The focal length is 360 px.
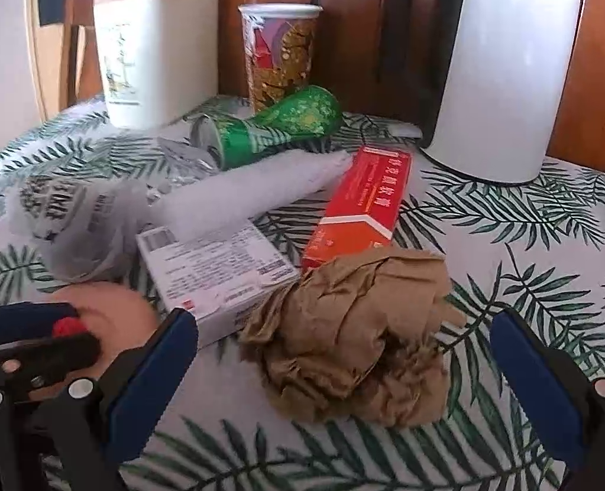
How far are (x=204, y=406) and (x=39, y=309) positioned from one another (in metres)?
0.094

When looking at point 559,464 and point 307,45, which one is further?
point 307,45

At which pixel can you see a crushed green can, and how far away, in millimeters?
(275, 126), 288 millimeters

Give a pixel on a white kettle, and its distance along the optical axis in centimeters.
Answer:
(505, 55), 23.3 centimeters

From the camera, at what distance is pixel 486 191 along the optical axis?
286 mm

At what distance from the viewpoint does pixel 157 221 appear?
207 millimetres

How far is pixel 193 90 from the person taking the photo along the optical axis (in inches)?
15.89

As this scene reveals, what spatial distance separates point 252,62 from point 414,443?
1.177ft

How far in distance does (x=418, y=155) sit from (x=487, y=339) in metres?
0.213

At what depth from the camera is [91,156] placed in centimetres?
32.5

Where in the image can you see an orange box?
[364, 203]

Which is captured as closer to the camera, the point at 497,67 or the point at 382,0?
the point at 497,67

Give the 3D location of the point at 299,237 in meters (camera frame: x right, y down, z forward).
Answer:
(-0.002, -0.005, 0.236)

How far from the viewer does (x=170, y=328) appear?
101 mm

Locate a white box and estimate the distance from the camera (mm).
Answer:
[216, 268], 184 mm

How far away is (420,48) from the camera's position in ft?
1.026

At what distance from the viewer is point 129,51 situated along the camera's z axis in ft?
1.016

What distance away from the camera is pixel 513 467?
0.381 feet

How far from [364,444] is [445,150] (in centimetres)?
26.0

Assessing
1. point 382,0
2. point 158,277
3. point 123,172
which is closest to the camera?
point 158,277

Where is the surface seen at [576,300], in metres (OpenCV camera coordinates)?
(0.175, 0.041, 0.186)
